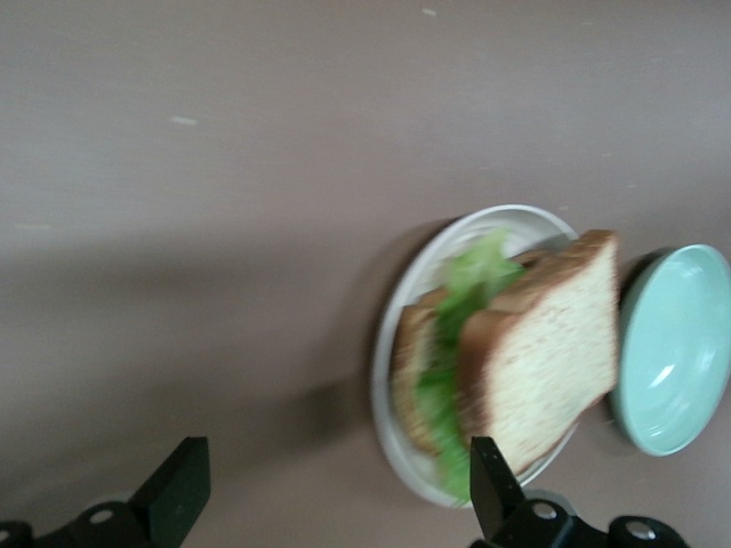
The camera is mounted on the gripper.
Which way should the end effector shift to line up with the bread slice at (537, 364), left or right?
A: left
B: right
B: right
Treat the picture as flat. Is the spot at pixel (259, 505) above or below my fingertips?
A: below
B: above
A: below
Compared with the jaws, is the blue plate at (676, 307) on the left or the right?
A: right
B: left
A: right
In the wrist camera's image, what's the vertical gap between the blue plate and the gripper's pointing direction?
Up: 0.011 metres.
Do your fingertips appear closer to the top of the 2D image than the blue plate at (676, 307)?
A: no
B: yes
A: no
